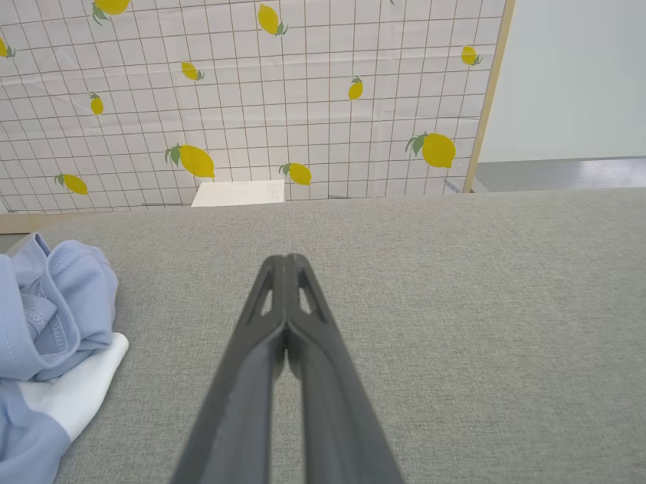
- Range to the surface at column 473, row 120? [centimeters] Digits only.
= 90
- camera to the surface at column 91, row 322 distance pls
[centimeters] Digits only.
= 22
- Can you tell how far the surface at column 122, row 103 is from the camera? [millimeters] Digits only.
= 797
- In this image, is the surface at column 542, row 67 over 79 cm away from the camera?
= yep
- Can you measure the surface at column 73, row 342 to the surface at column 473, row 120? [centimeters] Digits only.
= 92
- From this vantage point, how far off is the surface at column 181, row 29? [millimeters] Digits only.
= 723
